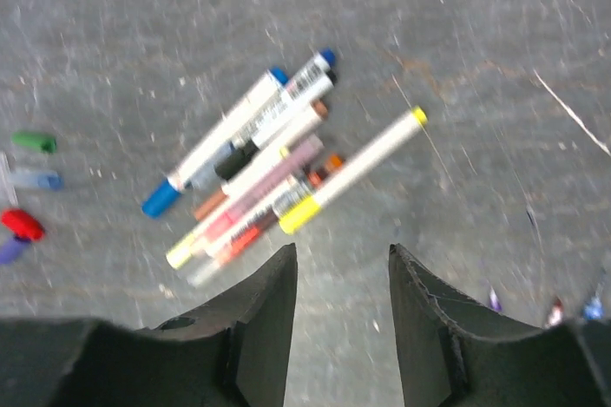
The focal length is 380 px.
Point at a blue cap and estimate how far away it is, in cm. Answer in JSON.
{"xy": [166, 194], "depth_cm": 27.1}
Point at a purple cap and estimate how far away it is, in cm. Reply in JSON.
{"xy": [9, 251], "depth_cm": 30.5}
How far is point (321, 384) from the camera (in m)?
0.272
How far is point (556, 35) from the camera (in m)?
0.232
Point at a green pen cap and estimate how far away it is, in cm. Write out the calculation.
Location: (38, 141)
Edges: (11, 137), (56, 144)
Size in the image = √((56 - 11)² + (144 - 137)²) = 46 px
Actual size ≈ 3.7 cm
Distance = focal length · actual size / size in the image = 380 · 3.7 / 46 = 30.6 cm
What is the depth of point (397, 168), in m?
0.254
